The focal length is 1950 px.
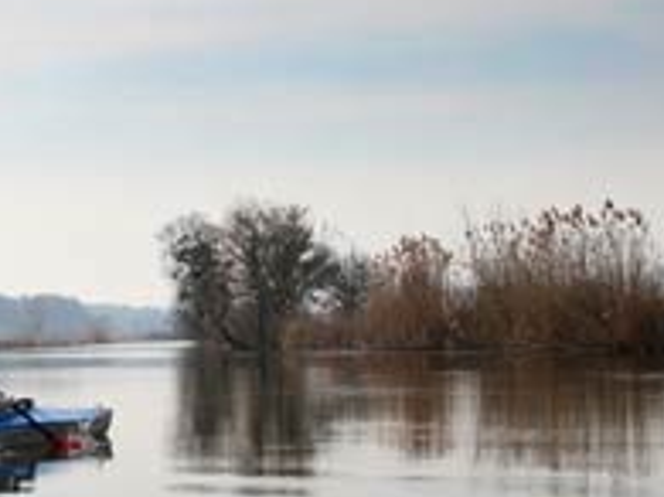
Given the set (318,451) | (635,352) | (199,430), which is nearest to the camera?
(318,451)

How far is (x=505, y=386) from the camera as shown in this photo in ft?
122

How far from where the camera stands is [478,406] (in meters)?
31.1

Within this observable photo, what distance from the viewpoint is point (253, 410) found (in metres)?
33.9

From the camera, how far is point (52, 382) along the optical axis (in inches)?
2225

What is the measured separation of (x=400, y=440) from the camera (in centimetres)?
2445

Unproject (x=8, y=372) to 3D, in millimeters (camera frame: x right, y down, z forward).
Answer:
(-11937, 4608, 71616)

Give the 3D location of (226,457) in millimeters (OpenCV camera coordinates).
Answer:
(-1224, 2443, 22786)

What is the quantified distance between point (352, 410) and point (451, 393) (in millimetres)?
4155

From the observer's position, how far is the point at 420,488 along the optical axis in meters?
18.4

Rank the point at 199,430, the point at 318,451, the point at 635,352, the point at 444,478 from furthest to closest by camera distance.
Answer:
the point at 635,352 > the point at 199,430 > the point at 318,451 > the point at 444,478

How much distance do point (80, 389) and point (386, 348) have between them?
15410 millimetres

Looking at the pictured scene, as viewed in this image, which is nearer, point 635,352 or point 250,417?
point 250,417

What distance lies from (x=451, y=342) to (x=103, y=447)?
36061 millimetres

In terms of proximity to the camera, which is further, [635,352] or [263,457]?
[635,352]

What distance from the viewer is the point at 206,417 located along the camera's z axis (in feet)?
106

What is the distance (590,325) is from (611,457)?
3133 cm

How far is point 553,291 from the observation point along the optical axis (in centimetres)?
5300

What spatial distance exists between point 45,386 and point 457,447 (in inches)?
1244

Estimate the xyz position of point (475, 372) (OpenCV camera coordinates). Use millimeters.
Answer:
(3132, 2754, 43932)

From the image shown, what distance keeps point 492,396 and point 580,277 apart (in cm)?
1871

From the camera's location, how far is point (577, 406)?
30.2 m

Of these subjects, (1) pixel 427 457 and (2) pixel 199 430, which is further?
(2) pixel 199 430
